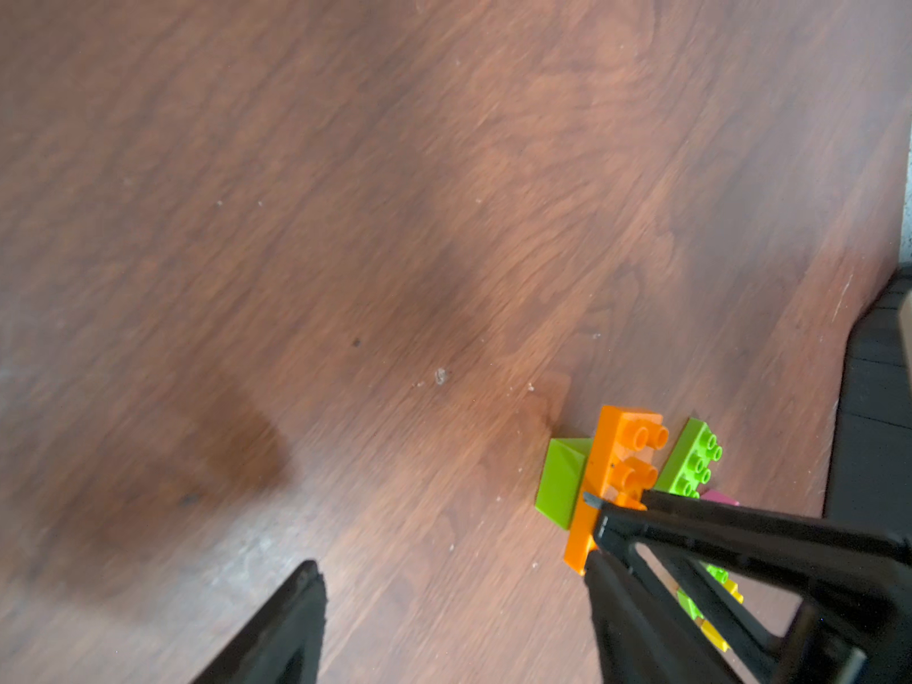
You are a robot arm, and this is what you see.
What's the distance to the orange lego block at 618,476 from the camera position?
14.9 centimetres

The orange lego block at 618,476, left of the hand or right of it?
right

